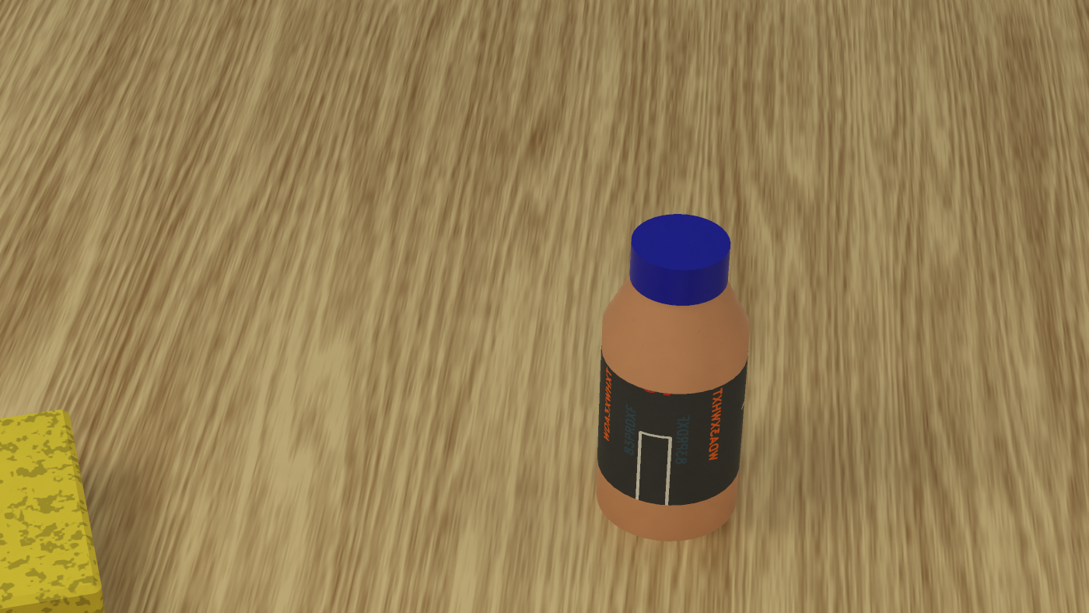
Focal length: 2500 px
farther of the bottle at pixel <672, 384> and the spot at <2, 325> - The spot at <2, 325>.
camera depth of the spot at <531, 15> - 106.4 centimetres.
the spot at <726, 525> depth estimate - 79.8 centimetres.
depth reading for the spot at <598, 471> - 79.9 centimetres.
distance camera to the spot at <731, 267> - 91.5 centimetres.
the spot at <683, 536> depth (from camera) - 79.1 centimetres.
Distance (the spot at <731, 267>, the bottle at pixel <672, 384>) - 16.7 centimetres.
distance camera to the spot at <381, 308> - 89.1 centimetres.
